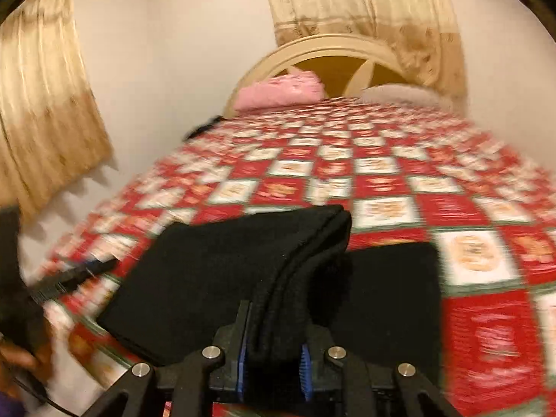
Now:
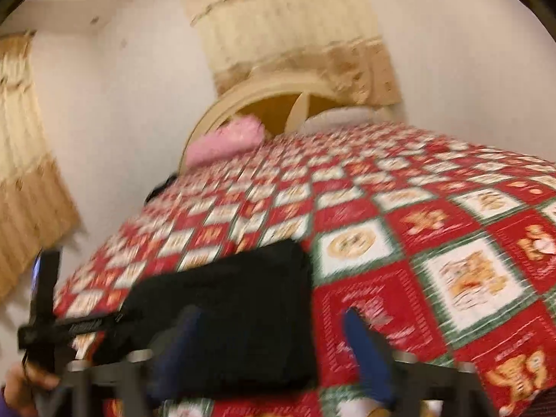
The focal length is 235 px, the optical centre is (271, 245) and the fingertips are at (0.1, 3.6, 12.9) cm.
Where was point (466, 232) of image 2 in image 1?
out of view
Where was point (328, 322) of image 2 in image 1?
[461, 343]
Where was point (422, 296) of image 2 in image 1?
[538, 334]
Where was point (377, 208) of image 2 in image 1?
[483, 215]
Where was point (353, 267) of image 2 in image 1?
[484, 283]
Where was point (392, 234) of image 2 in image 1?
[510, 255]
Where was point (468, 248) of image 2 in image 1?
out of view
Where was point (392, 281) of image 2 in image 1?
[518, 311]
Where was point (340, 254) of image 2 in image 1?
[465, 263]
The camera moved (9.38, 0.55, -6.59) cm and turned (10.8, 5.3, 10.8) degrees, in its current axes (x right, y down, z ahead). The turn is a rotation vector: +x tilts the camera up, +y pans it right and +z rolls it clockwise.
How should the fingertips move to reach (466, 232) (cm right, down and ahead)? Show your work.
In image 1: out of view, so can't triangulate
Depth ≈ 17.0 cm
Right of the camera ≈ 19.2 cm
Down from the camera ≈ -1.3 cm
Offset = (right, down, depth) − fingertips = (19.2, -1.3, 17.0) − (0.1, 3.6, 12.9) = (19.1, -4.9, 4.1) cm
Between the fingers? no
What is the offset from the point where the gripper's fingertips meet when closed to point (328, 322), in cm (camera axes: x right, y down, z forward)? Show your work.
In image 1: (461, 343)
Lens distortion: too large to triangulate
Depth ≈ 17.8 cm
Right of the camera ≈ 4.6 cm
Down from the camera ≈ 6.2 cm
Offset = (right, down, depth) − fingertips = (4.6, 6.2, 17.8) − (0.1, 3.6, 12.9) = (4.5, 2.6, 4.9) cm
Between the fingers? no
